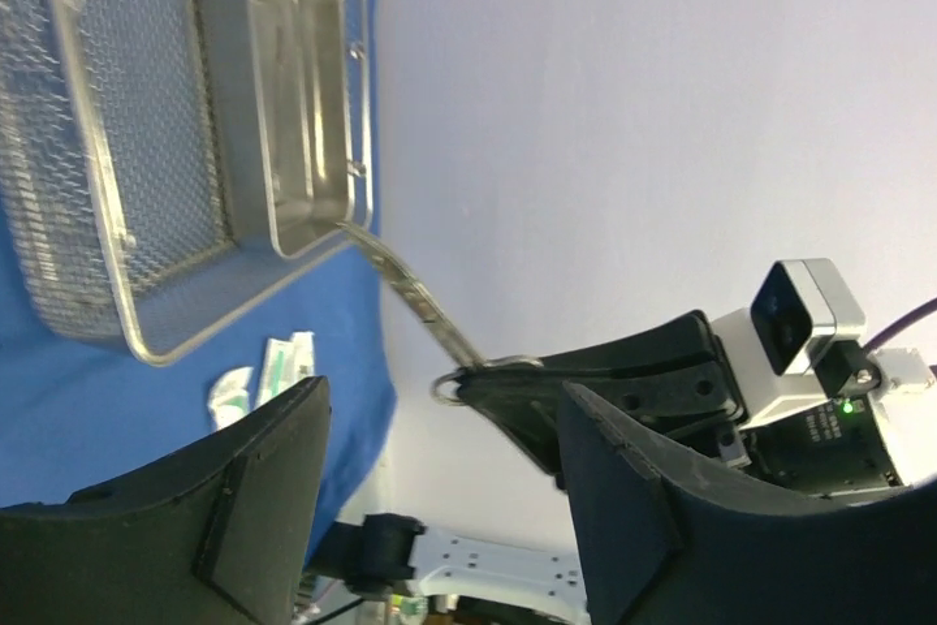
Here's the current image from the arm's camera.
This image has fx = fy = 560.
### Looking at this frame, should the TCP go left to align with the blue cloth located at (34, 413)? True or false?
true

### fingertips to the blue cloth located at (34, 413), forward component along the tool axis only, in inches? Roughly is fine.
3 inches

